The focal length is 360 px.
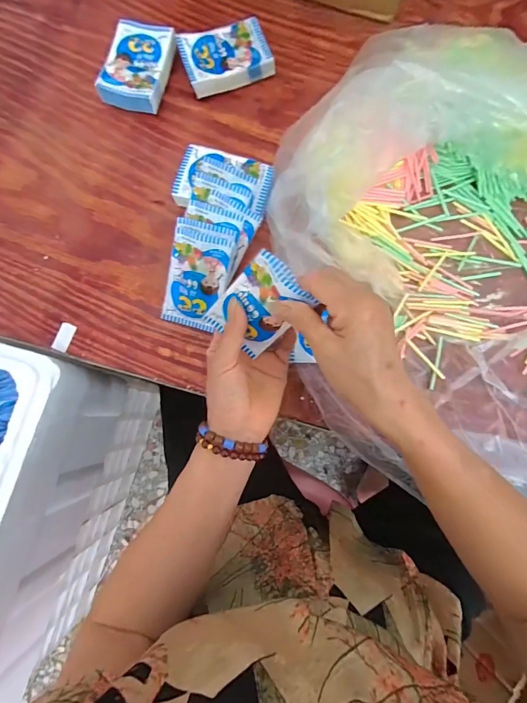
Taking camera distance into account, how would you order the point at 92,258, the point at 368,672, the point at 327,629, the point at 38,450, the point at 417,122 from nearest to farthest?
the point at 368,672 → the point at 327,629 → the point at 417,122 → the point at 38,450 → the point at 92,258

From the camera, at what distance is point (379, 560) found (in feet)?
1.418

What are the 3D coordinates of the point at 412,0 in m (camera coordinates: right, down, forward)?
(0.204, -0.481, 0.499)

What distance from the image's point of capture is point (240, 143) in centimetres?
46.3

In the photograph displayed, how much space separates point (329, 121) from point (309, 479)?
51.1 centimetres

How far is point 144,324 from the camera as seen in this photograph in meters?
0.424

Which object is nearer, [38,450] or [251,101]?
[38,450]

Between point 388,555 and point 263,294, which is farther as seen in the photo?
point 388,555

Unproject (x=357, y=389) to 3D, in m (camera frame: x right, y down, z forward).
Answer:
(0.070, 0.028, 0.270)

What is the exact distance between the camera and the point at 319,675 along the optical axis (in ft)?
0.755

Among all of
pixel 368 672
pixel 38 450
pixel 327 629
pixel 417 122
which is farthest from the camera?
pixel 38 450

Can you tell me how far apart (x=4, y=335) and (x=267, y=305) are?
0.320 m

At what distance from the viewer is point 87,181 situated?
44.9 cm

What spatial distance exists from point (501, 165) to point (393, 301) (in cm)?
21.5

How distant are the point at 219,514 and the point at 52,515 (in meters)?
0.275

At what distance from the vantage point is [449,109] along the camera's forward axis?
1.219 feet

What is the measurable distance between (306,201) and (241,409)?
21.2 cm

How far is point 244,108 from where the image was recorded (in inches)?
18.25

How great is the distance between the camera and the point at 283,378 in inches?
14.49

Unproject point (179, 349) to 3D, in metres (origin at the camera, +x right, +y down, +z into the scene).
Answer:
(-0.096, -0.002, 0.419)

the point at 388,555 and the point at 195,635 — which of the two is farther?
the point at 388,555

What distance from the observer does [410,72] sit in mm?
348

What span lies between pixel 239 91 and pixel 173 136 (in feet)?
0.342
